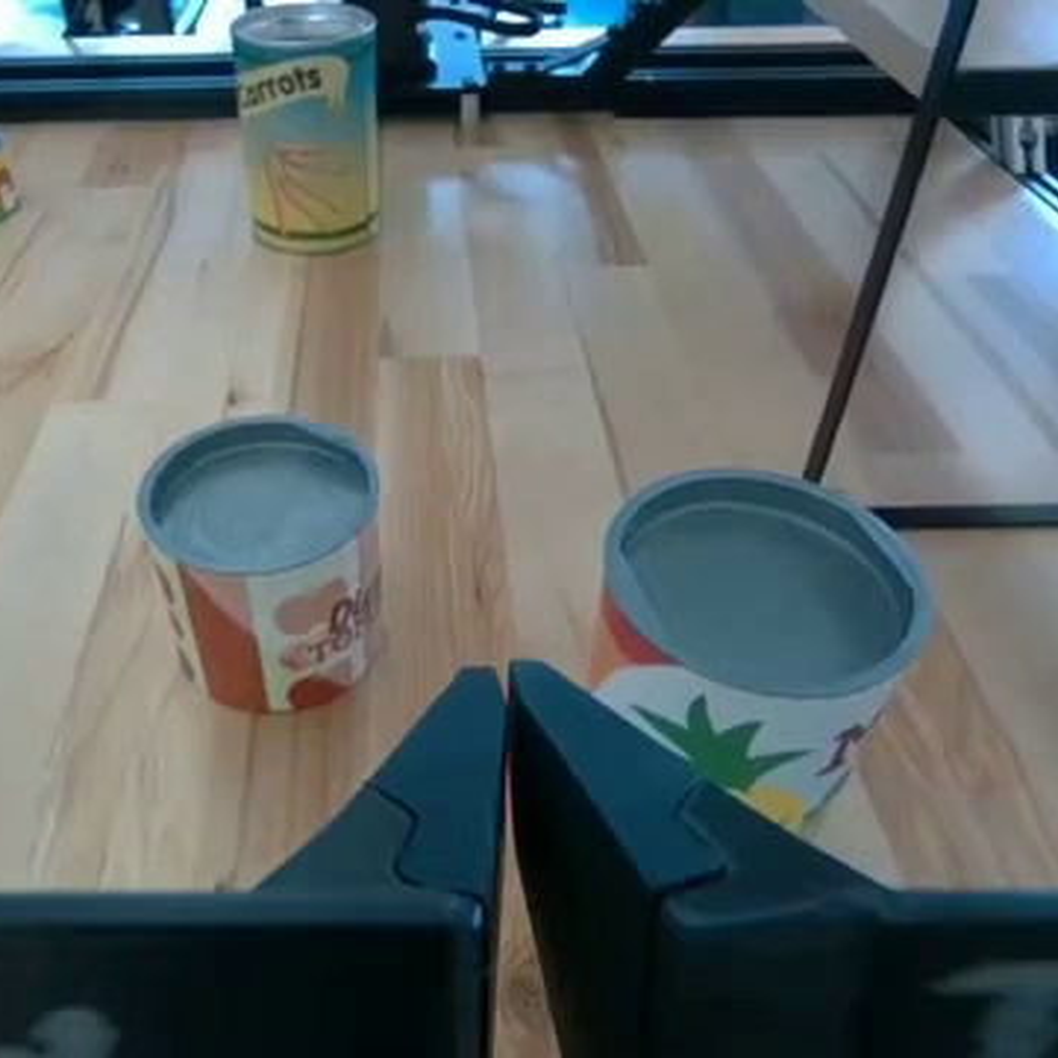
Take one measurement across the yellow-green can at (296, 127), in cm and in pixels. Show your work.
Actual span ≈ 6.2 cm
Edges: (241, 129), (374, 126)
Span in the image = √((374 - 241)² + (129 - 126)²) = 133 px
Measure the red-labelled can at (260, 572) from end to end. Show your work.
Actual span ≈ 8.3 cm
Edges: (256, 418), (265, 709)
Span in the image = √((265 - 256)² + (709 - 418)²) = 291 px
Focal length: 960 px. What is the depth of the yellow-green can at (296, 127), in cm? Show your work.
Distance from the camera = focal length · actual span / span in the image = 960 · 6.2 / 133 = 44.8 cm
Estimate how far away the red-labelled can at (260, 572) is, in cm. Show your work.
Distance from the camera = focal length · actual span / span in the image = 960 · 8.3 / 291 = 27.4 cm
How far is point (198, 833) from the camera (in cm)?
24.1
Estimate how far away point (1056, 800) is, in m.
0.246
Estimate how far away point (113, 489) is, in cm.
34.2
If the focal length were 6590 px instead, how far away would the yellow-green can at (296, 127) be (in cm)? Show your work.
Distance from the camera = focal length · actual span / span in the image = 6590 · 6.2 / 133 = 307.2 cm
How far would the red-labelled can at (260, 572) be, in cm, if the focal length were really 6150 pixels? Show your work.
Distance from the camera = focal length · actual span / span in the image = 6150 · 8.3 / 291 = 175.4 cm
